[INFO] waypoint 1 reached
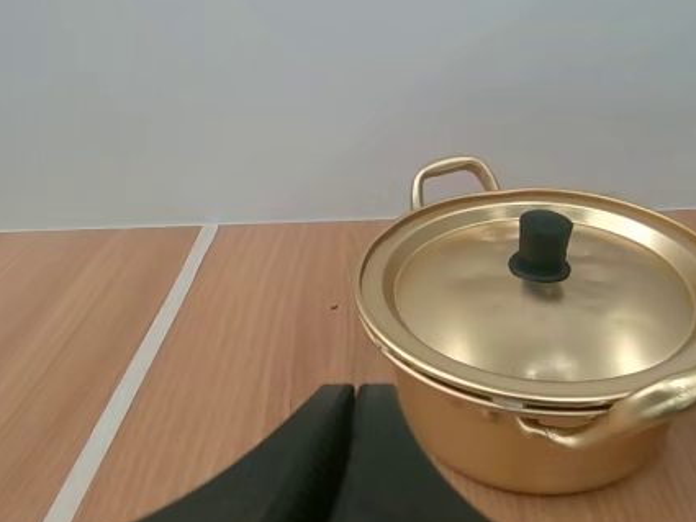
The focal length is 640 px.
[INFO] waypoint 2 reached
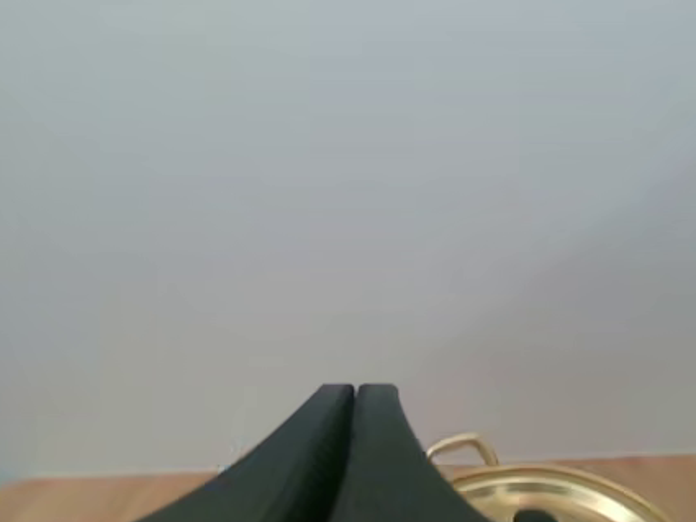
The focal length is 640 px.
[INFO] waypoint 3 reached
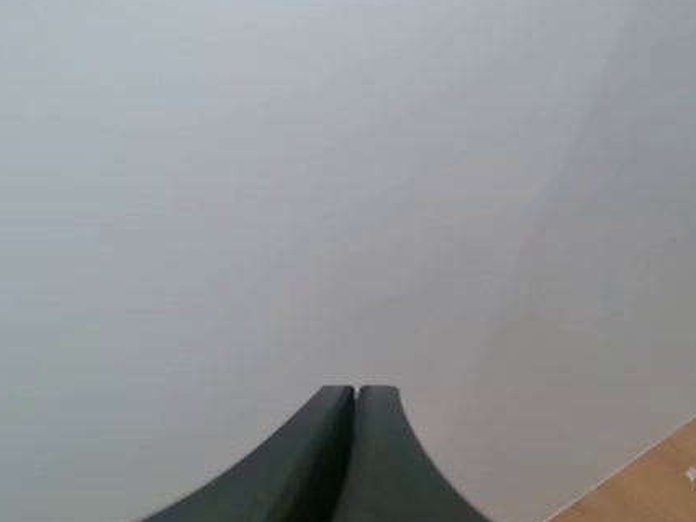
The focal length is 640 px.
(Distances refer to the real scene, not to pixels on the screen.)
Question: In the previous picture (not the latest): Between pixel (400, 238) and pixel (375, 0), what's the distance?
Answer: Around 17.2 centimeters.

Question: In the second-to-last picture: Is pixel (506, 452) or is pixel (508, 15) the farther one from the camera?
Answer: Pixel (506, 452).

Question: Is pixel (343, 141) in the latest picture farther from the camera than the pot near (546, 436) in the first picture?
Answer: Yes.

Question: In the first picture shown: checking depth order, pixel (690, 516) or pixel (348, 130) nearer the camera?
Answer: Pixel (690, 516).

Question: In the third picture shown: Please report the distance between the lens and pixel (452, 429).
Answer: Around 63.7 centimeters.

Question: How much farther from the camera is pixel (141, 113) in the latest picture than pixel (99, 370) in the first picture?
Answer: 15.0 centimeters.

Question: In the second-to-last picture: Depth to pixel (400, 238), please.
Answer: Around 48.7 centimeters.

